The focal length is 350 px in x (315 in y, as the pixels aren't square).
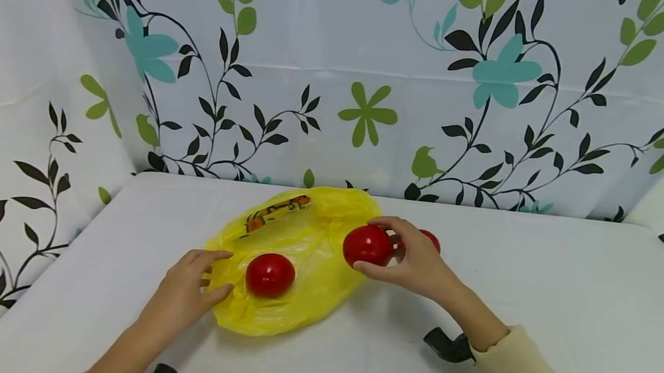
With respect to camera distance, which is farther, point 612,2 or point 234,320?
point 612,2

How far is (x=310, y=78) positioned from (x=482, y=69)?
10.64 inches

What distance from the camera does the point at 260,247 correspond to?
22.59 inches

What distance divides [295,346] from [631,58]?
25.72 inches

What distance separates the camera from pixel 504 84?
562 mm

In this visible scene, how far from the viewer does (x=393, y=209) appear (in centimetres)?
74.8

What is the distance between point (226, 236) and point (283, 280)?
4.31 inches

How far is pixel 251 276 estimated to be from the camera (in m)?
0.49

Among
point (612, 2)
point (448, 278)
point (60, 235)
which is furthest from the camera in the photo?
point (60, 235)

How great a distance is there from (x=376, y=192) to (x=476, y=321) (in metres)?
0.36

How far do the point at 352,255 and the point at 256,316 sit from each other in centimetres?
15.6

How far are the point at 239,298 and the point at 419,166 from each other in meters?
0.40

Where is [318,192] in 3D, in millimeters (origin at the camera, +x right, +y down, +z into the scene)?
(-22, 10, 583)

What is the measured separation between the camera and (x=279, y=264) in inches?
19.98

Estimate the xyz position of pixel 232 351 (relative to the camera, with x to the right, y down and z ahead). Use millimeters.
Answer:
(-122, 225, 447)

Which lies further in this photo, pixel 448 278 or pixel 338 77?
pixel 338 77

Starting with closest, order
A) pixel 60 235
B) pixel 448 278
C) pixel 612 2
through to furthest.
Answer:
pixel 448 278, pixel 612 2, pixel 60 235

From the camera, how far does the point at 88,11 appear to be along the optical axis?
0.54 meters

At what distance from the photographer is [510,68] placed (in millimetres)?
543

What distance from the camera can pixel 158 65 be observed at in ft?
1.83

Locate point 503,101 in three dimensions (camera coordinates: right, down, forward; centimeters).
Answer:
(28.4, -15.6, 58.0)

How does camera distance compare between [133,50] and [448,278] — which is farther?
[133,50]

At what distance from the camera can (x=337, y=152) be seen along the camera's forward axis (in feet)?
2.20
